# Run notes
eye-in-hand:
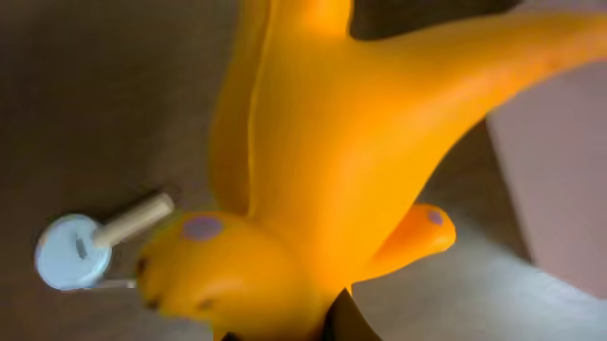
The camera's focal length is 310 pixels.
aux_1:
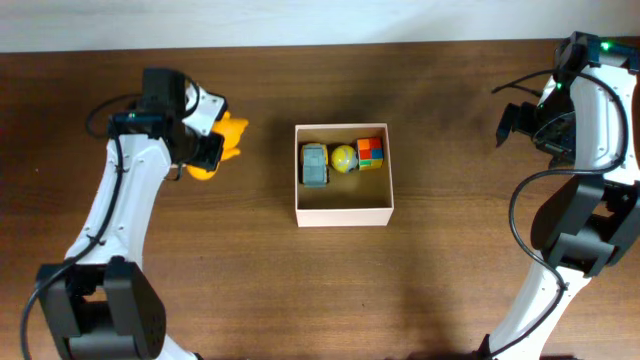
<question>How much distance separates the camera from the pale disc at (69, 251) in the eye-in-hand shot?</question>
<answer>approximately 22.7 cm</answer>
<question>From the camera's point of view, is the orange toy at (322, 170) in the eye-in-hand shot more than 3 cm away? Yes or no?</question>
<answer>yes</answer>
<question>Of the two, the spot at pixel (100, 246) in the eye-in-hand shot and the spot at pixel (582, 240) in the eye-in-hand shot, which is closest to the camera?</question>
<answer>the spot at pixel (582, 240) in the eye-in-hand shot</answer>
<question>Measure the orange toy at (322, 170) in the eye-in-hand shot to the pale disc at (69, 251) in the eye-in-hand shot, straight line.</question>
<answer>approximately 25.2 cm</answer>
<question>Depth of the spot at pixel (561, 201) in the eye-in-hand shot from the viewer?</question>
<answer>approximately 18.1 cm</answer>
